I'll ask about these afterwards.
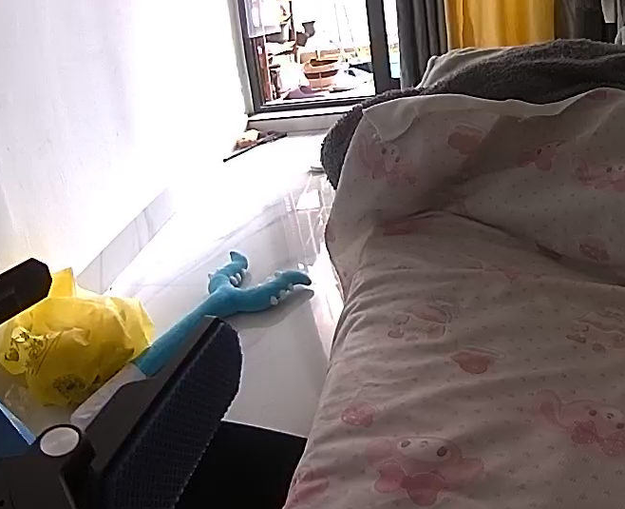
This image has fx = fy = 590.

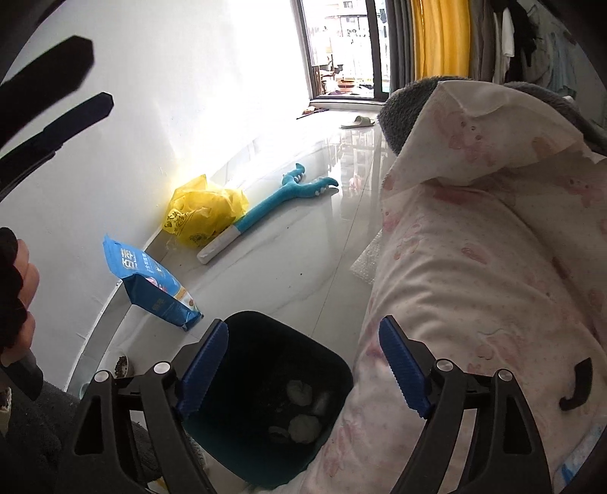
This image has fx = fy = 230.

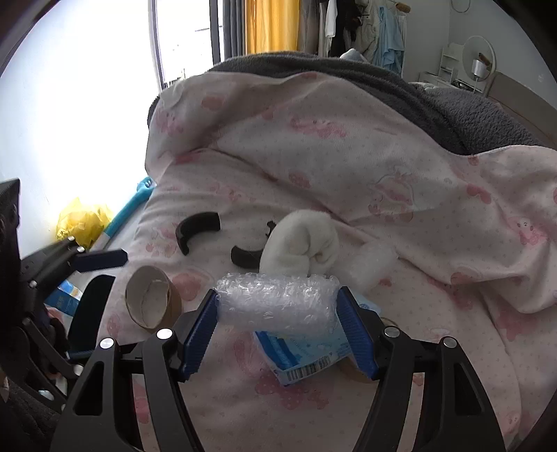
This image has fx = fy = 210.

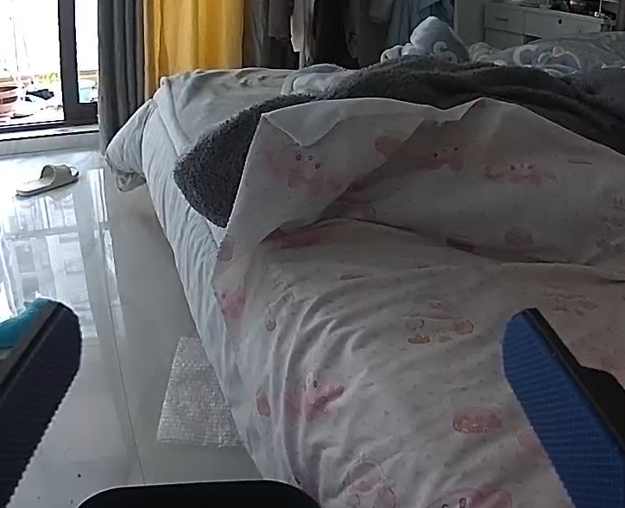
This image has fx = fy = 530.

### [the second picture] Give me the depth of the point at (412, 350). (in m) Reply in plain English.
The point at (412, 350) lies at roughly 0.08 m from the camera.

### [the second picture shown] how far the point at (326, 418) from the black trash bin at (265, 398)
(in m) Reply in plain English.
A straight line from the point at (326, 418) to the black trash bin at (265, 398) would be 0.15 m long.

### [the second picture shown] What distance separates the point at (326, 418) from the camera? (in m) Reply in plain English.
The point at (326, 418) lies at roughly 0.43 m from the camera.

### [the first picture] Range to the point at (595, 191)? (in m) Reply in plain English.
The camera is separated from the point at (595, 191) by 0.45 m.

